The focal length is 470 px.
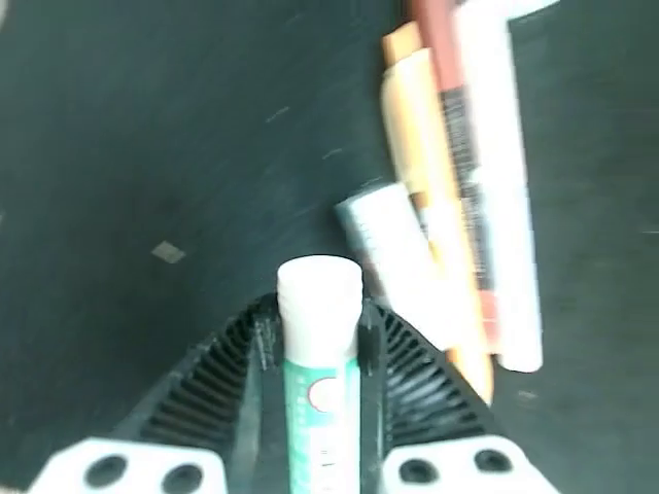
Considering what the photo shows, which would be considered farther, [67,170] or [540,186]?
[540,186]

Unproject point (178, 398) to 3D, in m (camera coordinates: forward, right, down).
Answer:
(0.092, -0.029, 0.031)

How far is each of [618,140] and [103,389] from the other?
9.74 inches

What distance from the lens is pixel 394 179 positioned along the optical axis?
7.50 inches

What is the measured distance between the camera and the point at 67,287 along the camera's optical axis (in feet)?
0.501

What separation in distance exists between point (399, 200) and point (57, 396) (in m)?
0.134

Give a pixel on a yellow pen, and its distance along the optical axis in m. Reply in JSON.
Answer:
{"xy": [418, 135], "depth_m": 0.182}

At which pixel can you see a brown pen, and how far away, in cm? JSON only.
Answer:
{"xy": [452, 124], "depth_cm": 18.8}

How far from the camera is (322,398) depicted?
0.122 metres

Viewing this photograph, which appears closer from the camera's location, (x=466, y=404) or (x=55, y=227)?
(x=466, y=404)

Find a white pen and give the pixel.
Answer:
(501, 153)

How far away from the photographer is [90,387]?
155 mm

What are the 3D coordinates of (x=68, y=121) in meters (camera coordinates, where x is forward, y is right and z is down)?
(0.153, -0.084, -0.039)

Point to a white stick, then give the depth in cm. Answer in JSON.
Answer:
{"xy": [320, 369], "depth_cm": 11.9}

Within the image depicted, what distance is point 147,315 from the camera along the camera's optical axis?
16.0cm

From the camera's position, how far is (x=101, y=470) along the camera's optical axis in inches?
2.94

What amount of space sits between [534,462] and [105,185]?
0.706 ft

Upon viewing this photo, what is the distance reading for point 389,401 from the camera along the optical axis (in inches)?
3.71

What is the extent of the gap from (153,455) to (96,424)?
3.80 inches

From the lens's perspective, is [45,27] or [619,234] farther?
[619,234]

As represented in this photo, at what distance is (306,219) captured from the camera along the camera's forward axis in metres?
0.178

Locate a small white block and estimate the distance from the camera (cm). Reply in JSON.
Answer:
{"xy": [385, 242], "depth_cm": 17.1}
